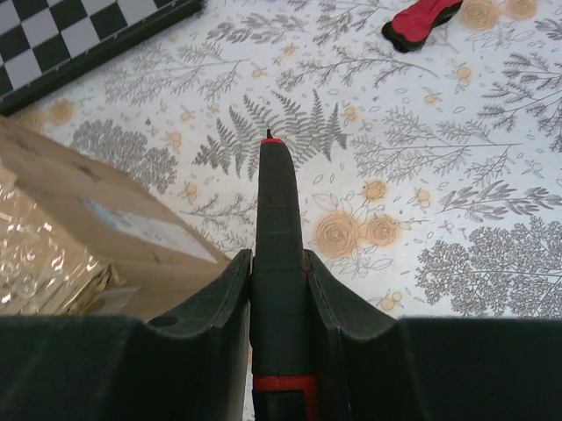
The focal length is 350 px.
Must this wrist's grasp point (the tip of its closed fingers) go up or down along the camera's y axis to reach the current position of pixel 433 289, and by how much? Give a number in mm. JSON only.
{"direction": "down", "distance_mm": 49}

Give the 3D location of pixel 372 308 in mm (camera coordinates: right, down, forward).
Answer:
(23, 24, 86)

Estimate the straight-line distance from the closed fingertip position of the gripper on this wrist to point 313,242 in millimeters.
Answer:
184

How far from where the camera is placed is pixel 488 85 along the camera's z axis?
331 millimetres

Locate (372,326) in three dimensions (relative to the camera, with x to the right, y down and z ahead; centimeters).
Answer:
(1.9, 2.3, 7.1)

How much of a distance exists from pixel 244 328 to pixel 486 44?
374 mm

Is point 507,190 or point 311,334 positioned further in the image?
point 507,190

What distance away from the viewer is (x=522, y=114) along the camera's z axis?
323 millimetres

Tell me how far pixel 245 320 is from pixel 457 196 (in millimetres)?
279

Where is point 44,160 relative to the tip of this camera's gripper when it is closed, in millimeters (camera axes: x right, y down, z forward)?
(-133, -49, 44)

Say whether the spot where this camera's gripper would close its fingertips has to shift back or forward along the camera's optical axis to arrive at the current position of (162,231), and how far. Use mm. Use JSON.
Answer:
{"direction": "forward", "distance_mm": 96}

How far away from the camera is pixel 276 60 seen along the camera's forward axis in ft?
1.185

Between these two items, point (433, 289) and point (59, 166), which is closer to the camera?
point (59, 166)

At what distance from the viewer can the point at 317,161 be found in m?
0.341

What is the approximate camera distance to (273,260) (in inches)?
4.48

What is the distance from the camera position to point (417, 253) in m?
0.317

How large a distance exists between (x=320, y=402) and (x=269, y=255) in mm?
47

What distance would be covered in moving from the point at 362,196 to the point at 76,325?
314 mm

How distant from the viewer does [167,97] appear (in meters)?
0.370

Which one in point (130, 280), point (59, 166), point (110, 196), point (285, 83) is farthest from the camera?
point (285, 83)

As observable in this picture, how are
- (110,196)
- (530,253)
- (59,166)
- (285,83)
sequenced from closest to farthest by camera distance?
(59,166) → (110,196) → (530,253) → (285,83)

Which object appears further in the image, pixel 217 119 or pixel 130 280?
pixel 217 119

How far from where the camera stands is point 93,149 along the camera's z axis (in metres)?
0.372

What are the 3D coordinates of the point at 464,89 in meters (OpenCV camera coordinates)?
(0.179, -0.121, 0.333)

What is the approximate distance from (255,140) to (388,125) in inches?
5.24

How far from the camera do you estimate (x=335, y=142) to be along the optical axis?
341 millimetres

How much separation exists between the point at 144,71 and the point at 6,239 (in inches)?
11.87
